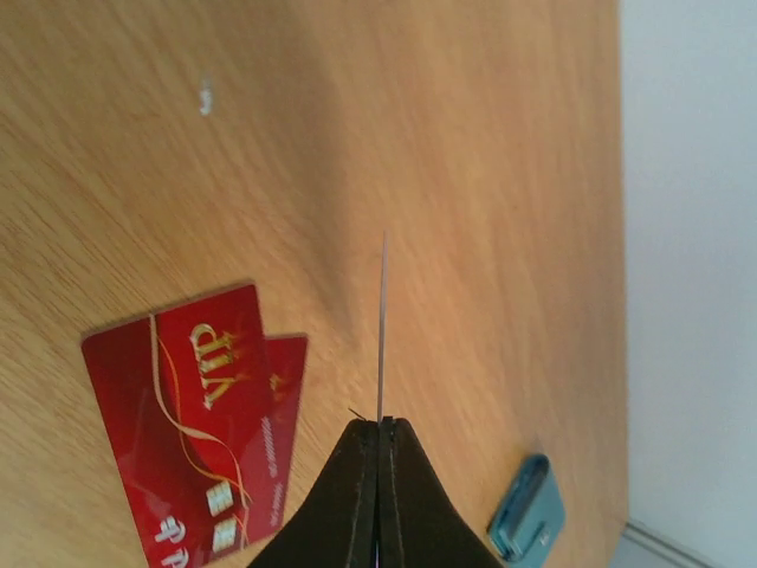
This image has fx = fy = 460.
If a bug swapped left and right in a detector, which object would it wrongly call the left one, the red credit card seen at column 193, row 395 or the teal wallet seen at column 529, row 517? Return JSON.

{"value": "the teal wallet"}

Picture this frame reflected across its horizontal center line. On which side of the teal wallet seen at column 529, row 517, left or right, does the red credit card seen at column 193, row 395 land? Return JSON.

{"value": "left"}

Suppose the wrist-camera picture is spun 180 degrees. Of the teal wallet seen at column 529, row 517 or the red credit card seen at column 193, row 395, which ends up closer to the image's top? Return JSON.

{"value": "the teal wallet"}

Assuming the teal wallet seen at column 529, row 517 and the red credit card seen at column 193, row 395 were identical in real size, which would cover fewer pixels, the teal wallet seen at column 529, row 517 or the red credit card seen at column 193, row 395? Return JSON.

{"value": "the teal wallet"}

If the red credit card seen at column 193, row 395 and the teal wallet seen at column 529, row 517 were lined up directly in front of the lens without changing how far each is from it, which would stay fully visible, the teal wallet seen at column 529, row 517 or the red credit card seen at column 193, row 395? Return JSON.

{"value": "the red credit card"}

